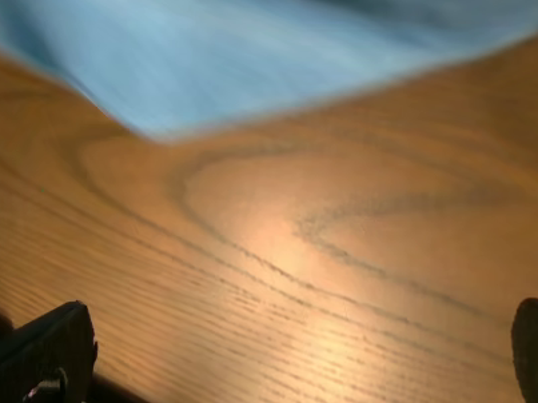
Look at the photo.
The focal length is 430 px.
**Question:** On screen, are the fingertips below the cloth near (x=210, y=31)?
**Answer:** yes

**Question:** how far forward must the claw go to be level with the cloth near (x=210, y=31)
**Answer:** 19.4 cm

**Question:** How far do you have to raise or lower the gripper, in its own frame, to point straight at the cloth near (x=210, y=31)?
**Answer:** up 4.2 cm

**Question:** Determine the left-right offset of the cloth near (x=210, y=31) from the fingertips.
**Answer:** left 5.2 cm

